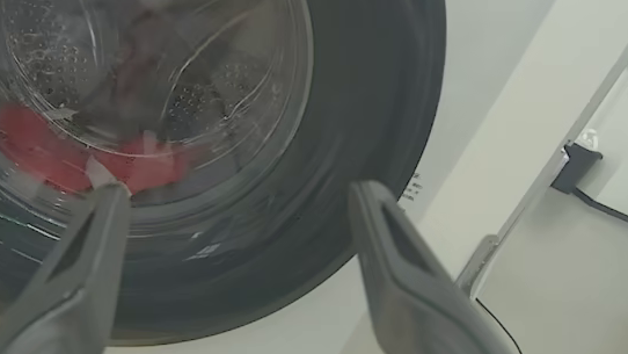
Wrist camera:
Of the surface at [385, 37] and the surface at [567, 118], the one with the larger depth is the surface at [567, 118].
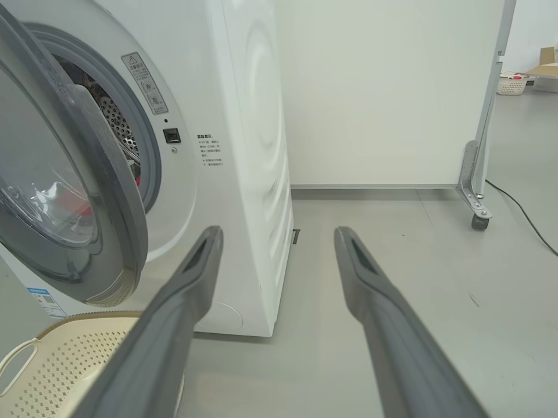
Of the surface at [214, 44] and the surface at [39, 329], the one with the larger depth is the surface at [39, 329].
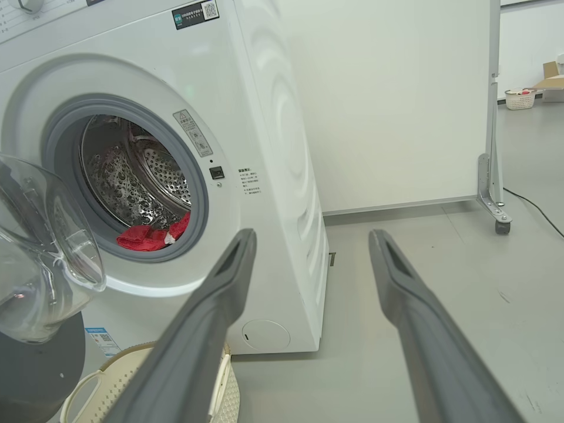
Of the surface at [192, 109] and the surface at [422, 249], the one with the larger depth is the surface at [422, 249].
